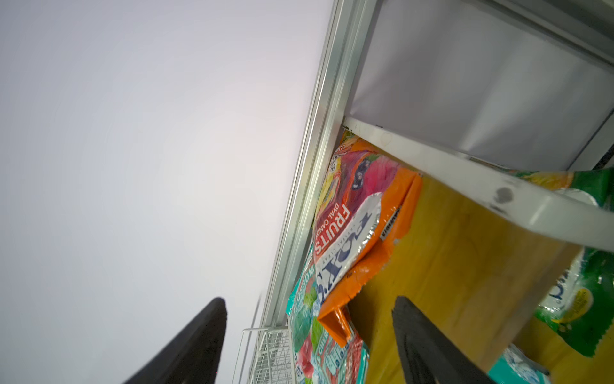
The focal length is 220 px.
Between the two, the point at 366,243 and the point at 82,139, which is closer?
the point at 366,243

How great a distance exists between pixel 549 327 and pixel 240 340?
429 mm

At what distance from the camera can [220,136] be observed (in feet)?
0.78

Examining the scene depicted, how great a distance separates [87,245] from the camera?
0.27 metres

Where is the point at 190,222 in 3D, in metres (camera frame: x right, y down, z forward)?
(-0.155, 0.045, 0.278)

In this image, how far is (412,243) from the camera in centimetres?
14.3

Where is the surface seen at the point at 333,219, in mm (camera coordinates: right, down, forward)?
(19, 26, 178)

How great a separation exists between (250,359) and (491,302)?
472 mm

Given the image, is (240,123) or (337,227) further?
(240,123)

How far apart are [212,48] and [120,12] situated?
73mm

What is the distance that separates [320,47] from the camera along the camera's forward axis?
0.700 ft

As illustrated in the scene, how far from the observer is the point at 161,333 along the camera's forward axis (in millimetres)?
361

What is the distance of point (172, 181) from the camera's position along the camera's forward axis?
0.822 ft

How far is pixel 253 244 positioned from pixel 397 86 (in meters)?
0.26

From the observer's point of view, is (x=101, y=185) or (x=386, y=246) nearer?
(x=386, y=246)

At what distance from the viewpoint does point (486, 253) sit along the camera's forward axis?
101 millimetres

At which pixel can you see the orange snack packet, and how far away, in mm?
(359, 212), 150 mm

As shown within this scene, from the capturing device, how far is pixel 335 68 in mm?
200
